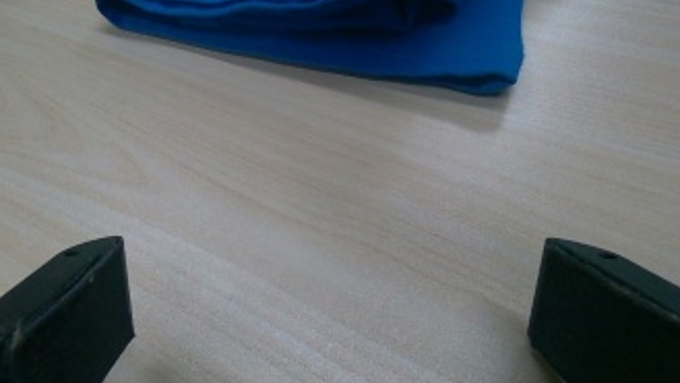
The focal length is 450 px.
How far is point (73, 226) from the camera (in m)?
0.13
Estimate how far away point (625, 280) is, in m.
0.06
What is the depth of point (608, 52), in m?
0.16
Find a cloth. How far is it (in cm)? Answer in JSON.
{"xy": [335, 15], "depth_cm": 15.4}
